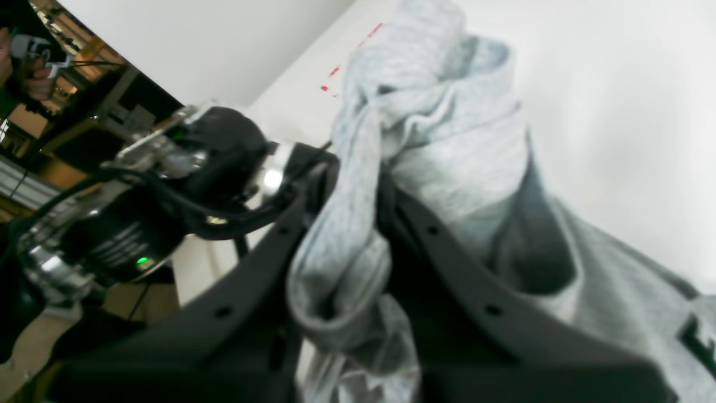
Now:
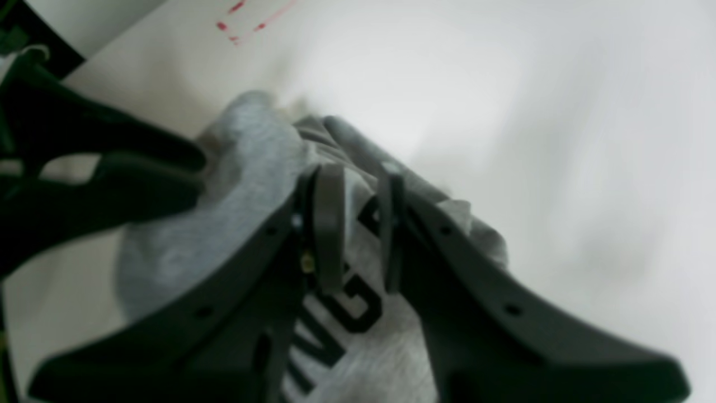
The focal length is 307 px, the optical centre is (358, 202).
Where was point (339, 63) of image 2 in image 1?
hidden
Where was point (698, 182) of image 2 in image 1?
out of view
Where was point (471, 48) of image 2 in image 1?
[557, 69]
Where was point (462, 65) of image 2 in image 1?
[551, 85]
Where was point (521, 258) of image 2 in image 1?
[646, 242]
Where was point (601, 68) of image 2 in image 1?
[696, 63]
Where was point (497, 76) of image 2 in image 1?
[588, 88]
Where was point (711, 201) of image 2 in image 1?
out of view
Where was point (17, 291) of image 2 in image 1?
hidden
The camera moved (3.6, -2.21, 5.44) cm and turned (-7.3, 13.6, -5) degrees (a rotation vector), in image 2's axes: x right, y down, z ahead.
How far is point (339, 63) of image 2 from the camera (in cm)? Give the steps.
Same point in image 1: hidden, so can't triangulate
Estimated depth ~ 30.8 cm
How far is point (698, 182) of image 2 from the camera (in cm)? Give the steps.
Same point in image 1: out of view, so can't triangulate
Estimated depth ~ 18.2 cm
